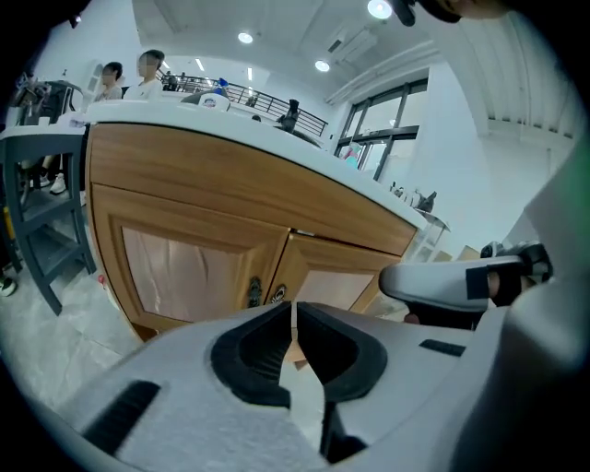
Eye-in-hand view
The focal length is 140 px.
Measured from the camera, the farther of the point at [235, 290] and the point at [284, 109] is the point at [284, 109].
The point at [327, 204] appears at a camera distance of 6.6 in.
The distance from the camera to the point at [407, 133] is 85.8 in.
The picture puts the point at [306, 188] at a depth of 5.9 in.
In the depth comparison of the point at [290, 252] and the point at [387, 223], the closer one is the point at [290, 252].
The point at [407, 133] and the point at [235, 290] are 157.9 in apart.
